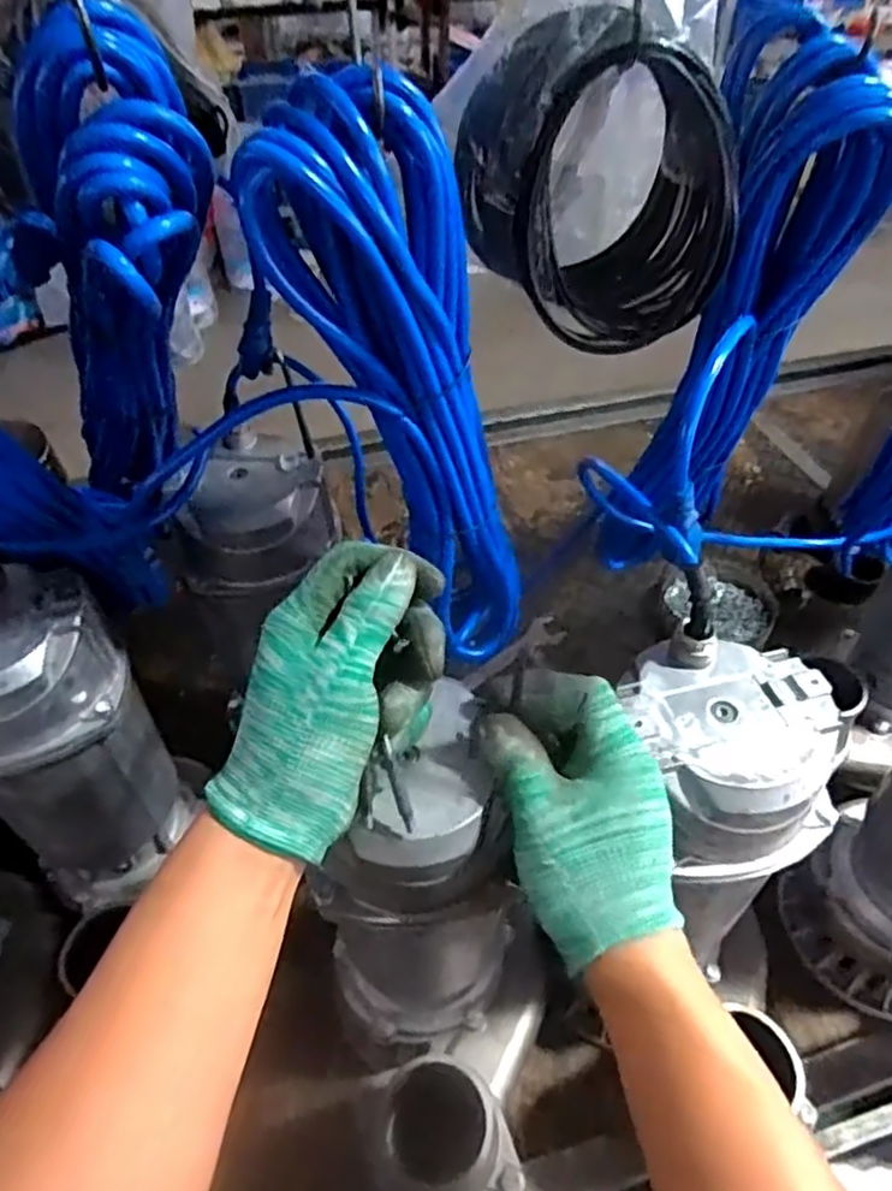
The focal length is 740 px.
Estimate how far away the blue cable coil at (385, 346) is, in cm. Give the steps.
Edges: (314, 70), (471, 663)
Actual span: about 33.8 cm
Span in pixels = sqrt((471 - 314)^2 + (663 - 70)^2) = 613 px
Distance = focal length * actual span / span in pixels = 740 * 33.8 / 613 = 40.8 cm
